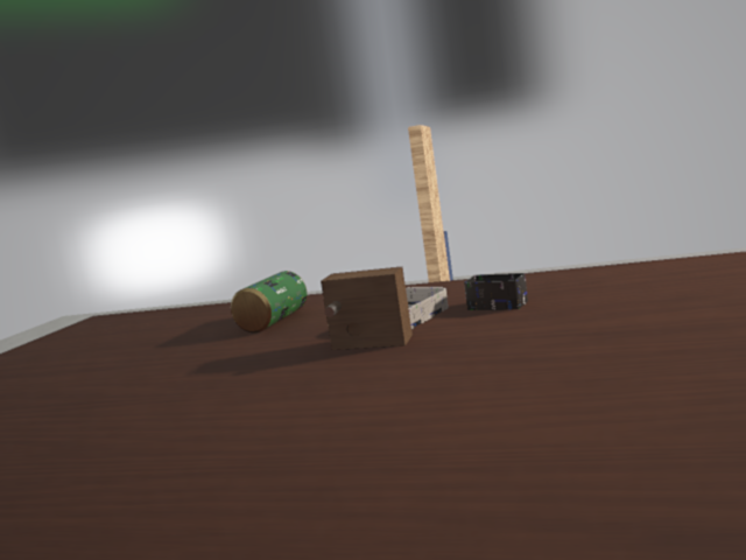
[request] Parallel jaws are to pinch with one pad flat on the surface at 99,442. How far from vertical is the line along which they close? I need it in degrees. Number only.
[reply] 0
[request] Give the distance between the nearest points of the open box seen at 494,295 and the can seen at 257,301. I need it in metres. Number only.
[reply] 0.260
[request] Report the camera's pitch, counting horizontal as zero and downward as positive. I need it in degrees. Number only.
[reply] 11
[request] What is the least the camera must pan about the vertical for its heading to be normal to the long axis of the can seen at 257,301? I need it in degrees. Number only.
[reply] 70
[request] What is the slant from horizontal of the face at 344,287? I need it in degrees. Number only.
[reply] 90
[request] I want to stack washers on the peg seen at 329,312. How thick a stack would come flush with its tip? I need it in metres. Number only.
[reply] 0.027
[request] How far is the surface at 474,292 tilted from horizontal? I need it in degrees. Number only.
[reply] 90
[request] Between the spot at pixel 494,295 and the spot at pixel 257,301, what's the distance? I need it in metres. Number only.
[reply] 0.324
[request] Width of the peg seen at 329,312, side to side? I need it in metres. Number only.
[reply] 0.012
